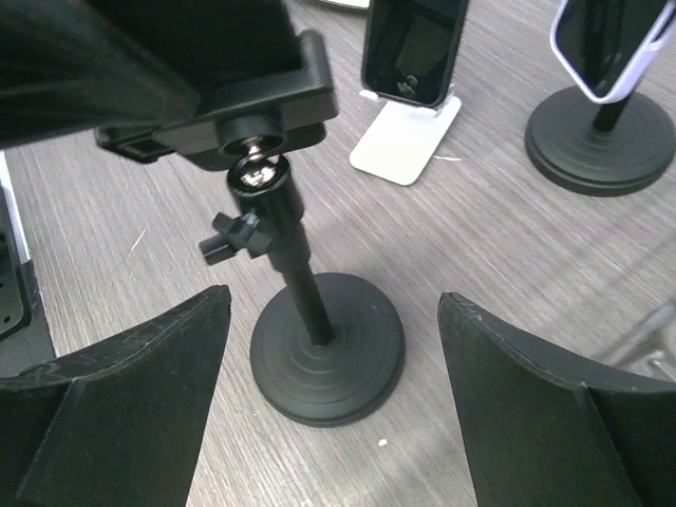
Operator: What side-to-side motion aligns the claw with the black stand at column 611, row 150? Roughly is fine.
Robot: 8 in to the right
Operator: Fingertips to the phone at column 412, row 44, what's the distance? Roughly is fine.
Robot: 10 in
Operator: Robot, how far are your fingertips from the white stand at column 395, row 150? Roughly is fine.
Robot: 10 in
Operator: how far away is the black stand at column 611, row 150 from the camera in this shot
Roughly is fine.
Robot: 13 in
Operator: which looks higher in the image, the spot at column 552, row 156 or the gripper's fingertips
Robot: the spot at column 552, row 156
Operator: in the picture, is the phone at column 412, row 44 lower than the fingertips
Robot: no
